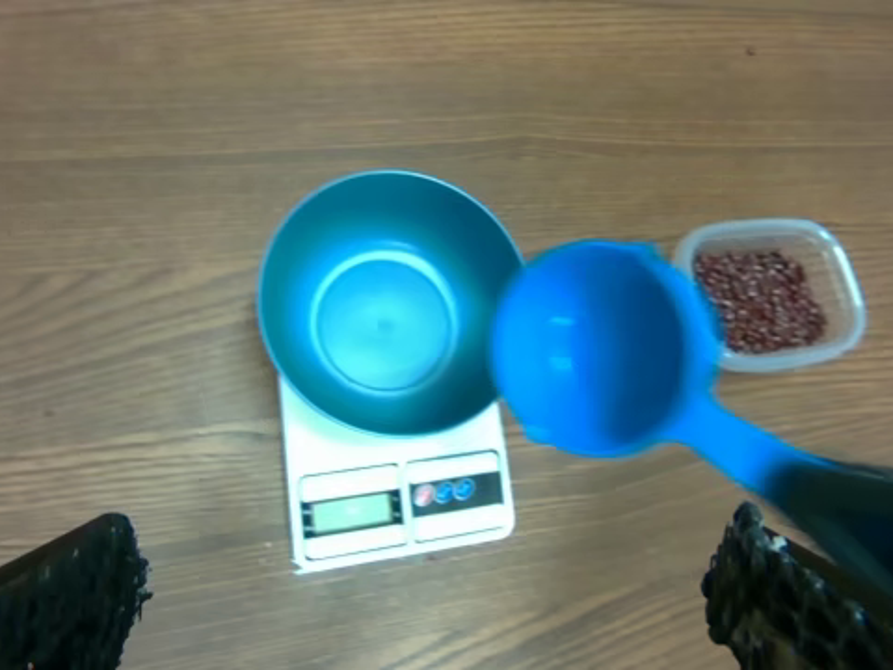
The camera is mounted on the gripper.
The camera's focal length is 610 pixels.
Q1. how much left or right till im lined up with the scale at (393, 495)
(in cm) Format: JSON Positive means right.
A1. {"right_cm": -3.1}

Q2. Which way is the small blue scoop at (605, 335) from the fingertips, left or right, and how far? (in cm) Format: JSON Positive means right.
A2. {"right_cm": 7.0}

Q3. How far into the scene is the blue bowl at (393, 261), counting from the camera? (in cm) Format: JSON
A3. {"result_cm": 43.3}

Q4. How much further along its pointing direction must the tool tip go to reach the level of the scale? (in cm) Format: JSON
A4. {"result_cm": 25.2}

